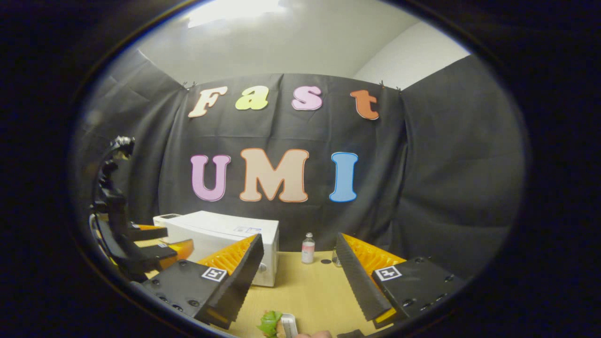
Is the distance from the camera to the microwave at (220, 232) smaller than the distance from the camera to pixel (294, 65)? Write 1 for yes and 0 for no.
1
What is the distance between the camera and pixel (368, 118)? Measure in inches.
About 34.1in from the camera.
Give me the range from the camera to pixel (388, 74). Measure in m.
Somewhere near 1.105m.
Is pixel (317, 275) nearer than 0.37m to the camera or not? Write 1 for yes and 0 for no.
0
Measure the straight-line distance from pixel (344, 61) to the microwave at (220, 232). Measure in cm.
It comes to 263.0cm.
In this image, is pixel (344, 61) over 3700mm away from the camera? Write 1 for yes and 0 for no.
0
